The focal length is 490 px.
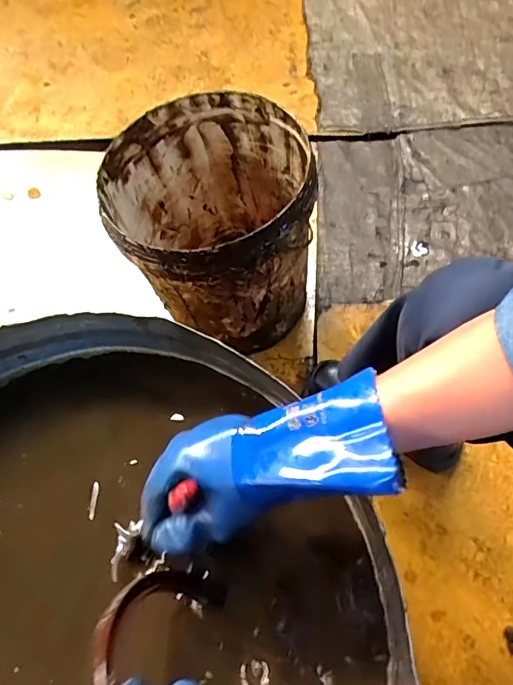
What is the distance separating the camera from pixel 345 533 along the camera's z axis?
0.459m

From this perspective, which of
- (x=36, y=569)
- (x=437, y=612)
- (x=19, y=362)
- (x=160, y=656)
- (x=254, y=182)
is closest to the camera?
(x=160, y=656)

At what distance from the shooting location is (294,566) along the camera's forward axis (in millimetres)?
452

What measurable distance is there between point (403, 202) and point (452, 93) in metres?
0.247

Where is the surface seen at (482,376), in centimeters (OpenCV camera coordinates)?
(14.7, 2.2, 31.8)

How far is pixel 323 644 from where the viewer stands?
417 mm

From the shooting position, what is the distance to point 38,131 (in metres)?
1.112

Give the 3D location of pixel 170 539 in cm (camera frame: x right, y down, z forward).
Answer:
(-6.6, 15.2, 37.7)

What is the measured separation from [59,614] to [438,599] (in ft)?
1.649

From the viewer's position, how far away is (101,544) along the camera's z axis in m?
0.470

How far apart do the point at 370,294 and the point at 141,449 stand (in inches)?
21.43

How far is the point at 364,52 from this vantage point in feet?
3.430

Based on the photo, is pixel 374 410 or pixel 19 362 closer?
pixel 374 410

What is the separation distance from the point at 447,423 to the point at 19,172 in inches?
41.75

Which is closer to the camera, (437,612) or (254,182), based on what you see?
(437,612)

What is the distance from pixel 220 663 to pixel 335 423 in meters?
0.247

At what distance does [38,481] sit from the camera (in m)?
0.499

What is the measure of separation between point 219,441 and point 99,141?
91.6 centimetres

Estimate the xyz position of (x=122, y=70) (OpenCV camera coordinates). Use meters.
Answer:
(-0.323, -0.653, 1.175)

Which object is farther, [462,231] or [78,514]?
[462,231]

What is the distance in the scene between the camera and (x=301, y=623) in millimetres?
427

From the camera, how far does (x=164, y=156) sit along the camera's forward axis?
0.773m

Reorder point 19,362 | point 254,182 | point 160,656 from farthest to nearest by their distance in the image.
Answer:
point 254,182 > point 19,362 > point 160,656
